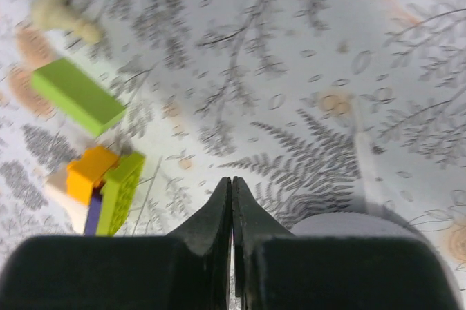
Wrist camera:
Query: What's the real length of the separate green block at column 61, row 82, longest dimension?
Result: I'd put the separate green block at column 61, row 82 at 0.052 meters.
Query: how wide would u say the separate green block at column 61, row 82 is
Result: Probably around 0.027 meters.
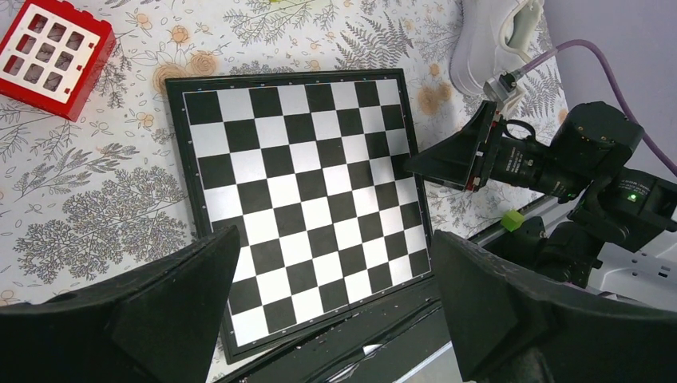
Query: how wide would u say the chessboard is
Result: Probably around 0.304 meters.
